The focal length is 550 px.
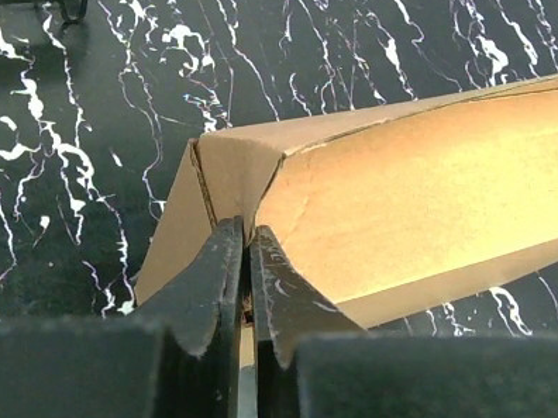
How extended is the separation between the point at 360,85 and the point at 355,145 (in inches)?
10.50

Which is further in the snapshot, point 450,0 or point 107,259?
point 450,0

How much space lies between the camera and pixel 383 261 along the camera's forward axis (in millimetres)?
185

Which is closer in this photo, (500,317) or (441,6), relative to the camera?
(500,317)

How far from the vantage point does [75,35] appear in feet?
1.20

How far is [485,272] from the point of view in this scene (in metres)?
0.21

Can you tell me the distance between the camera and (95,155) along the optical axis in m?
0.34

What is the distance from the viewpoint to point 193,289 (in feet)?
0.31

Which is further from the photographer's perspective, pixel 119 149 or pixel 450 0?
pixel 450 0

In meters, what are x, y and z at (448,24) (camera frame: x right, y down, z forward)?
(0.164, -0.178, 0.523)

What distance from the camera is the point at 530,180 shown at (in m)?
0.22

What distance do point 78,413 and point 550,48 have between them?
641 millimetres

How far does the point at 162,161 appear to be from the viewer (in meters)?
0.36

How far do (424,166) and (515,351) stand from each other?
17.8 centimetres

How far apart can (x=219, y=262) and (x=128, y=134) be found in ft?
0.89

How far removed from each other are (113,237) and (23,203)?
0.182 ft

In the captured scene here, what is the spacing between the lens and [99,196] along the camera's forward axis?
0.33 metres

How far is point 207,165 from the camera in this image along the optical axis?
0.549ft

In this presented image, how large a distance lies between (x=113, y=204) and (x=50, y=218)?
0.124ft

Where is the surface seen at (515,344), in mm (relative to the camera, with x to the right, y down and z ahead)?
(16, 9, 38)

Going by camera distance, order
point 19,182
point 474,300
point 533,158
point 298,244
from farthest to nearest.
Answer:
point 474,300 → point 19,182 → point 533,158 → point 298,244

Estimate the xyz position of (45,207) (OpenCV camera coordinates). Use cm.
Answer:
(-13.8, -0.1, 31.9)

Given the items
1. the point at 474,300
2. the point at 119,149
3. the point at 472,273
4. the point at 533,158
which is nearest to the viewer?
the point at 472,273
